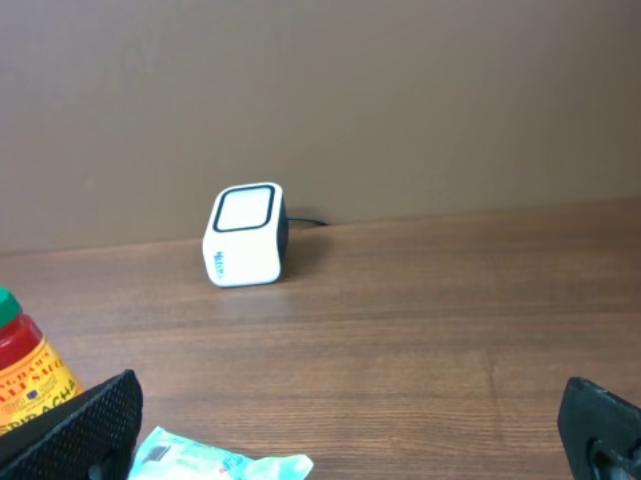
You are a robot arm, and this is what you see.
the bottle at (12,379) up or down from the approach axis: Down.
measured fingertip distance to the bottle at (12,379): 23.4 cm.
